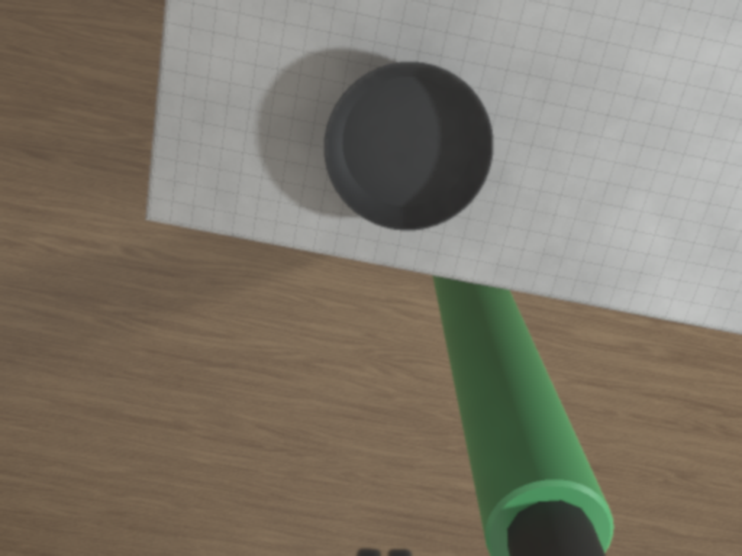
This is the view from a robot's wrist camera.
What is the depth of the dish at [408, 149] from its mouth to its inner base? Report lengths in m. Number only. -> 0.02
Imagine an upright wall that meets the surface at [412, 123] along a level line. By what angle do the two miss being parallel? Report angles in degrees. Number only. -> 90
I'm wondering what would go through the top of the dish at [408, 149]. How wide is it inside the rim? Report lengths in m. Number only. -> 0.09
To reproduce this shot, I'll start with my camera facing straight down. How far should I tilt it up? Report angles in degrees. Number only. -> 21
